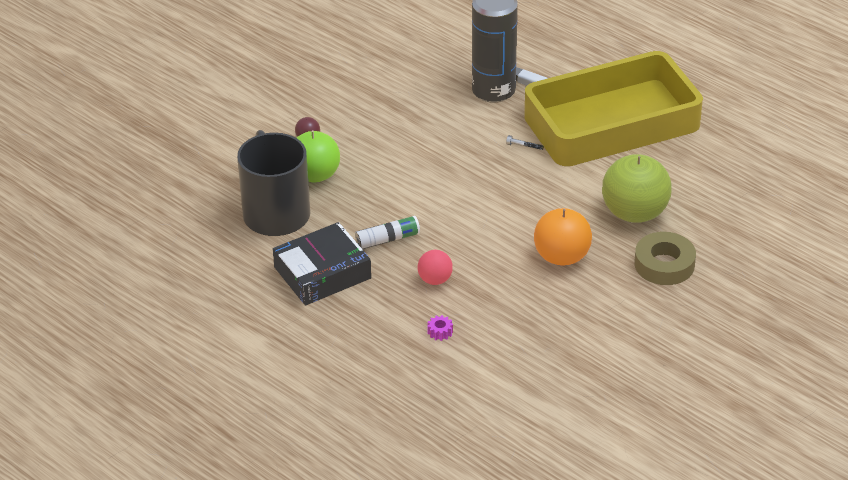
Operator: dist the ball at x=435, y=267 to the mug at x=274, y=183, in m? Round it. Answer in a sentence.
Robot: The distance separating the ball at x=435, y=267 and the mug at x=274, y=183 is roughly 0.2 m.
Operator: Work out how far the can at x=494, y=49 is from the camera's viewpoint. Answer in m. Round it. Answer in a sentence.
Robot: The range from the camera to the can at x=494, y=49 is 2.4 m.
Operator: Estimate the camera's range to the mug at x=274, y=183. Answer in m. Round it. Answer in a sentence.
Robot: The distance from the camera to the mug at x=274, y=183 comes out to 2.2 m.
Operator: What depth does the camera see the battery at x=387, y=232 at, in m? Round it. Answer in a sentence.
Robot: Relative to the camera, the battery at x=387, y=232 sits at a depth of 2.2 m.
